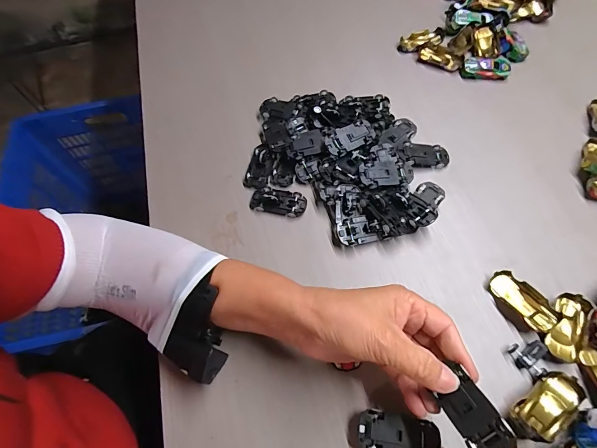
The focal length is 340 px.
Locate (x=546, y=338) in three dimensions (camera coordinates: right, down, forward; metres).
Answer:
(0.229, 0.106, 0.315)

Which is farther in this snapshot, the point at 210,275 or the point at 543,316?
the point at 543,316

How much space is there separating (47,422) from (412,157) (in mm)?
454

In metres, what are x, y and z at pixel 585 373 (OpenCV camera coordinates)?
(0.254, 0.132, 0.302)

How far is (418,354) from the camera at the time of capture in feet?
0.79

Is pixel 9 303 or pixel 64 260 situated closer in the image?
pixel 9 303

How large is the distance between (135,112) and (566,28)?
103.6 cm

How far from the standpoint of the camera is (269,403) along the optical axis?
30.7 centimetres

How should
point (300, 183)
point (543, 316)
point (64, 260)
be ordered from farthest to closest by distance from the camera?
point (300, 183) → point (543, 316) → point (64, 260)

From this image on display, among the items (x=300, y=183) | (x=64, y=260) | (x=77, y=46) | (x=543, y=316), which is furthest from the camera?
(x=77, y=46)

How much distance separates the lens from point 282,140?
431 mm

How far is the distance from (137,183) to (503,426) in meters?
1.32

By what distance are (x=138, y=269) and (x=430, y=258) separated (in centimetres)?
29.1

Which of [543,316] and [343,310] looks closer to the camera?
[343,310]

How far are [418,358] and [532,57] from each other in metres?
0.50

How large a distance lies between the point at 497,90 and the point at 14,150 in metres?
1.27

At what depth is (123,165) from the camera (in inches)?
47.41

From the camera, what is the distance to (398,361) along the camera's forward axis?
23.7cm

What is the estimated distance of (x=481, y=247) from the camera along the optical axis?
14.57 inches

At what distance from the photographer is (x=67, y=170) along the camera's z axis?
115.3cm

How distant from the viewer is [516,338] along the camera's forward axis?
1.061ft

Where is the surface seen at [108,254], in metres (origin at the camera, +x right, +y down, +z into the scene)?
(-0.178, 0.028, 0.319)

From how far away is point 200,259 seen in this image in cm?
30.1
